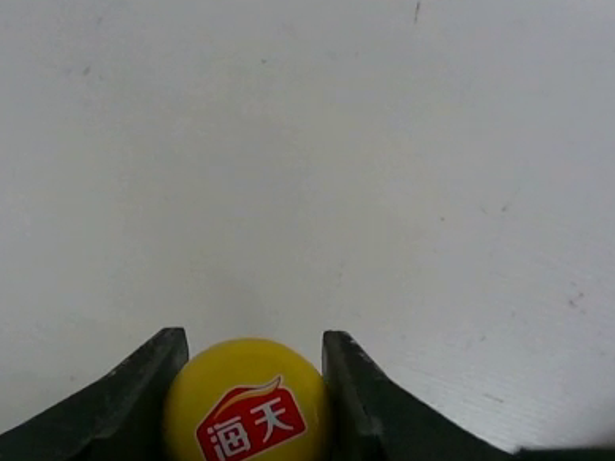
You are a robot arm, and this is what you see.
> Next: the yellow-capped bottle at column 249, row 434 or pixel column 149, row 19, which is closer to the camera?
The yellow-capped bottle at column 249, row 434 is the nearer one.
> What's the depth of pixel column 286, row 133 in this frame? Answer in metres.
About 0.349 metres from the camera.
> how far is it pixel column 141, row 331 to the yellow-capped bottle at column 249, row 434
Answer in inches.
roughly 8.3 inches
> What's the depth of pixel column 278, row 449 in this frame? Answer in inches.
That's 4.2 inches.
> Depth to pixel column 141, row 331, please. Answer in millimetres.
I'd estimate 305 millimetres.
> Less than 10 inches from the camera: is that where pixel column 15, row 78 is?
Nope
